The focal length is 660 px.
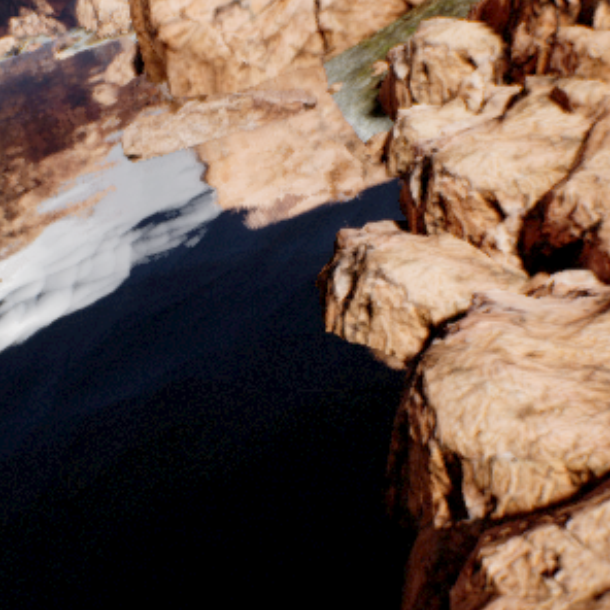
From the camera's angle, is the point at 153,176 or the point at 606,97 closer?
the point at 606,97

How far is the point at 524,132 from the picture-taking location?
23.5m

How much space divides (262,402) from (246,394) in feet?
2.44

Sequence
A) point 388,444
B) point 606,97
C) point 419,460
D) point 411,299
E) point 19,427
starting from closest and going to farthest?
point 419,460 < point 388,444 < point 411,299 < point 19,427 < point 606,97

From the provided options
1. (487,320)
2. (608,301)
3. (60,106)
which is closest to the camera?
(487,320)

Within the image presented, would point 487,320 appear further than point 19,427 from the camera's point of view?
No

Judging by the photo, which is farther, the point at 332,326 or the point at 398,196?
the point at 398,196

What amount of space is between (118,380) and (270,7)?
151ft

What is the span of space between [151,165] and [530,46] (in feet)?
76.5

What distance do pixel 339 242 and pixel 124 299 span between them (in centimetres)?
924

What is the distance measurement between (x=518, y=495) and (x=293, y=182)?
955 inches

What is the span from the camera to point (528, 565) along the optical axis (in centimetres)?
867

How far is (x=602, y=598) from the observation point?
798cm

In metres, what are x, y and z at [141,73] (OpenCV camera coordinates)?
(-18.37, -25.76, 70.11)

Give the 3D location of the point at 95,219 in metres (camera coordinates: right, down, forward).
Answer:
(-11.81, -4.81, 35.38)

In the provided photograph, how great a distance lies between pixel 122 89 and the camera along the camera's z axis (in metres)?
65.9

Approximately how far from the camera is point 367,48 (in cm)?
4768

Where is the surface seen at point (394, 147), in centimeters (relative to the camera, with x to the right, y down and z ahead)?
(381, -715, 3023)

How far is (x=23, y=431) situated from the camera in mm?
20597

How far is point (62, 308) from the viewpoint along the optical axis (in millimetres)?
27334

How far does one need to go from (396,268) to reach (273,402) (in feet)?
17.7

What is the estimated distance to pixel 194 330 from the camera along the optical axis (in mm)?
23454

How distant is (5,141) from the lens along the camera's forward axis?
196 ft
